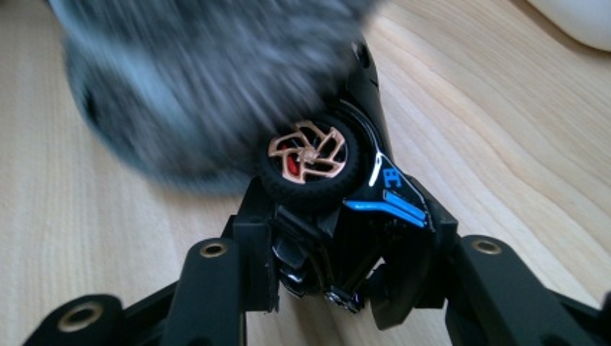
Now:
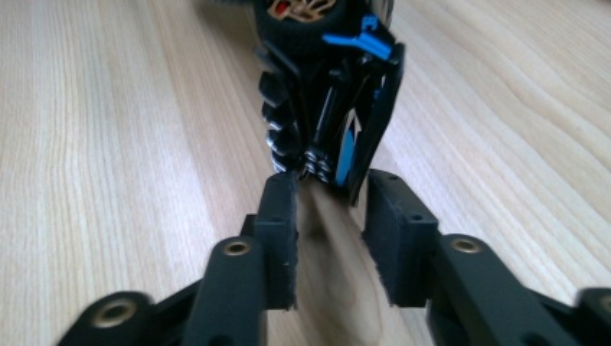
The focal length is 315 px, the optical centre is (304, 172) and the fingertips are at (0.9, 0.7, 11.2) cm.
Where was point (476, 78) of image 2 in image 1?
[466, 147]
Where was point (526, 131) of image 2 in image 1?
[518, 206]
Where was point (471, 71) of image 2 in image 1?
[461, 139]
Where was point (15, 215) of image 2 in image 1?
out of view
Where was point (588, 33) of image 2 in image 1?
[576, 95]
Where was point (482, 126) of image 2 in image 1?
[473, 201]
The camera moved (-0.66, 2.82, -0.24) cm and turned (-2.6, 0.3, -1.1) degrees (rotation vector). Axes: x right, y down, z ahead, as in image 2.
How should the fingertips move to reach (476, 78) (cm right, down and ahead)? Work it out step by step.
In image 1: (466, 147)
Lens distortion: small
Corrected for the turn = (466, 147) rotated by (2.6, -0.3, 1.1) degrees = (465, 136)
Parallax in y = 136 - 78 = 58 px
Pixels from centre = 136 - 172 = -36 px
Depth = (focal length · move down - pixels from centre · move ahead) / parallax = (315 · 2.82 - (-36) · (-0.24)) / 58 = (888.3 - 8.64) / 58 = 879.66 / 58 = 15.2 cm
Right of the camera = (x - centre x) · depth / focal length = (476 - 304) · 15.2 / 315 = 8.3 cm
Down from the camera = (y - centre y) · depth / focal length = (78 - 172) · 15.2 / 315 = -4.5 cm
From the fingertips = (right, down, depth) - fingertips = (8.3, -4.5, 15.2) - (0.9, 0.7, 11.2) = (7.4, -5.2, 4.0) cm
Would closing now pinch that exact spot? no
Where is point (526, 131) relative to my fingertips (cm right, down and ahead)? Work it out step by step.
In image 1: (518, 206)
Lens distortion: small
Corrected for the turn = (518, 206) rotated by (2.6, -0.3, 1.1) degrees = (514, 196)
Parallax in y = 196 - 131 = 65 px
Pixels from centre = 196 - 172 = 24 px
Depth = (focal length · move down - pixels from centre · move ahead) / parallax = (315 · 2.82 - 24 · (-0.24)) / 65 = (888.3 - (-5.76)) / 65 = 894.06 / 65 = 13.8 cm
Right of the camera = (x - centre x) · depth / focal length = (526 - 304) · 13.8 / 315 = 9.7 cm
Down from the camera = (y - centre y) · depth / focal length = (131 - 172) · 13.8 / 315 = -1.8 cm
From the fingertips = (right, down, depth) - fingertips = (9.7, -1.8, 13.8) - (0.9, 0.7, 11.2) = (8.8, -2.5, 2.6) cm
Would closing now pinch that exact spot? no
